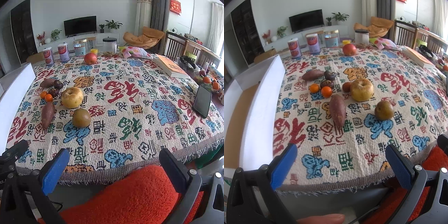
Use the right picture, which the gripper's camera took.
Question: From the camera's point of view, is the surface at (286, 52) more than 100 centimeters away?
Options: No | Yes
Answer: Yes

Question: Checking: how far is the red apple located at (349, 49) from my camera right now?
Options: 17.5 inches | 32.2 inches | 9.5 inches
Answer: 17.5 inches

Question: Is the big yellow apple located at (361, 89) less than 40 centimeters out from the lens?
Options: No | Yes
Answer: Yes

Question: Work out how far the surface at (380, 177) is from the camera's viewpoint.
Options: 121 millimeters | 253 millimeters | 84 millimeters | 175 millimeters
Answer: 175 millimeters

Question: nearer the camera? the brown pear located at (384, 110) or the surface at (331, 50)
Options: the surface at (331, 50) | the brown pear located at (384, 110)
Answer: the brown pear located at (384, 110)

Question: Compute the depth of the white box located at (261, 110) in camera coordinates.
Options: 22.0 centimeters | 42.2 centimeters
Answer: 22.0 centimeters

